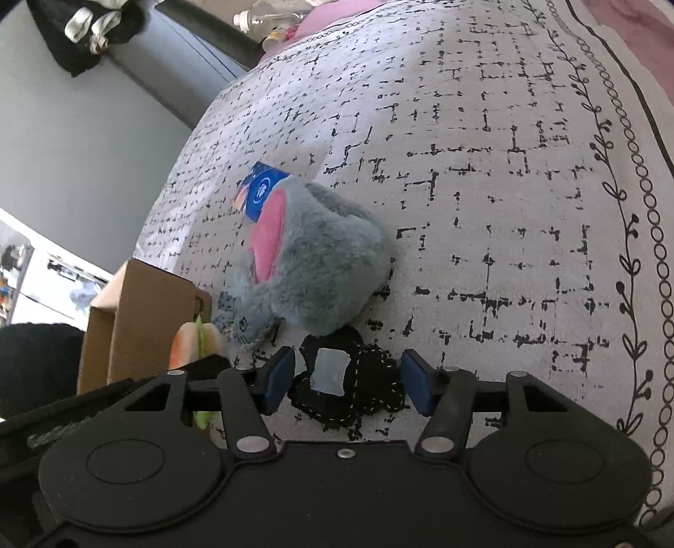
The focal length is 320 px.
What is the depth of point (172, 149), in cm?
140.8
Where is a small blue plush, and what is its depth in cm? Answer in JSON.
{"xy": [319, 253], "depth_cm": 14.3}
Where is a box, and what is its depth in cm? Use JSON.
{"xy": [137, 315], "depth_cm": 21.6}
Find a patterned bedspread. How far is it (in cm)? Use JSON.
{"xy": [506, 135], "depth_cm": 18.5}
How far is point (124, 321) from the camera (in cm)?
20.5
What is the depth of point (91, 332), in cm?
28.1
